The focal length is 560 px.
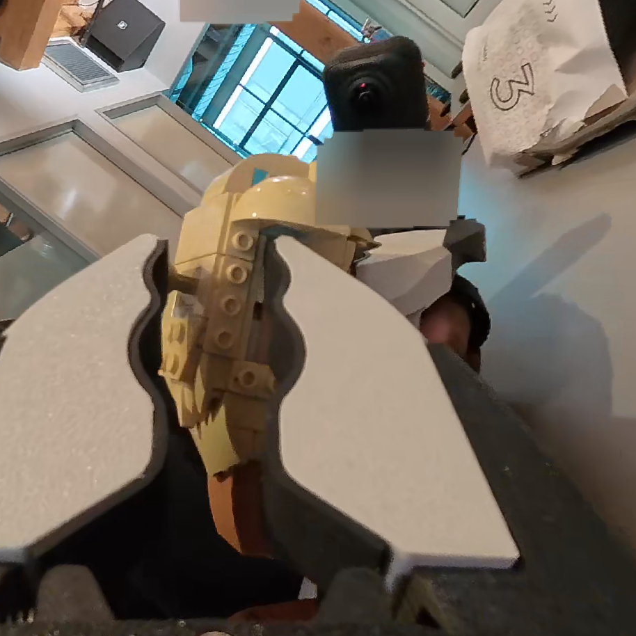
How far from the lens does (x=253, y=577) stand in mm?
321

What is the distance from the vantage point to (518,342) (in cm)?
31.3

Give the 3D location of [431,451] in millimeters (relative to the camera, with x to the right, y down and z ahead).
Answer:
(14, 18, 81)

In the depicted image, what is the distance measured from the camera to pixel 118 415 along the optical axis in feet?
0.251

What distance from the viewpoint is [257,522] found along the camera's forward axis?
0.453 feet

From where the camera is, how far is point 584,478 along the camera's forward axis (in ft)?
0.697

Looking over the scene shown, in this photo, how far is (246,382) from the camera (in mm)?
132

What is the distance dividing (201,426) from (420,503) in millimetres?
77

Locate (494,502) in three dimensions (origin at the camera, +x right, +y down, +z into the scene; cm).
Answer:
(2.0, 2.2, 7.6)

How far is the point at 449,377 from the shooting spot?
0.308 ft

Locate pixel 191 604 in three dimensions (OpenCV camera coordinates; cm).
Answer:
(-7.2, 15.3, 30.3)

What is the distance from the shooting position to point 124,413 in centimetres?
7.7

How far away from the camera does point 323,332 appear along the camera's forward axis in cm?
9.9
